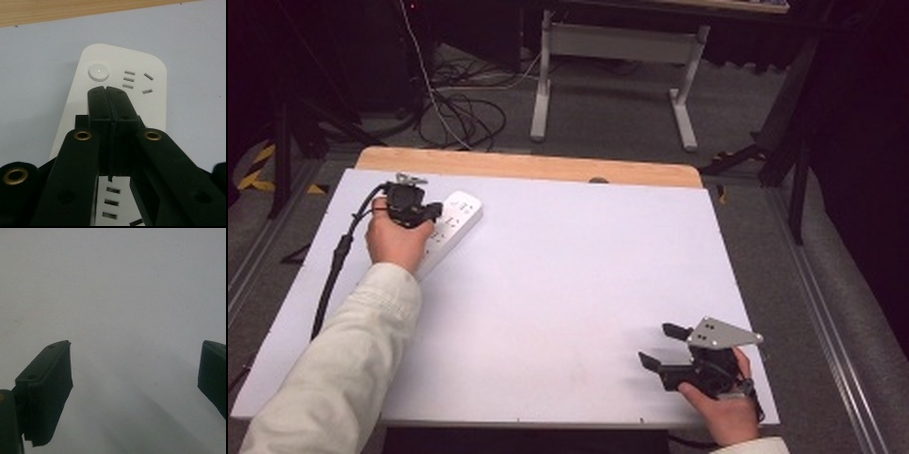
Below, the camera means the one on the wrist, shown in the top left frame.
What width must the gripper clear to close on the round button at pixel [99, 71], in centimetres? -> ~1.4 cm
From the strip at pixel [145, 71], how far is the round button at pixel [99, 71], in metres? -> ~0.036 m
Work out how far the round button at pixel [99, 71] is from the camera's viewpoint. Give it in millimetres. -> ~148 mm
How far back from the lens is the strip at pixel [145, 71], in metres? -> ~0.154 m
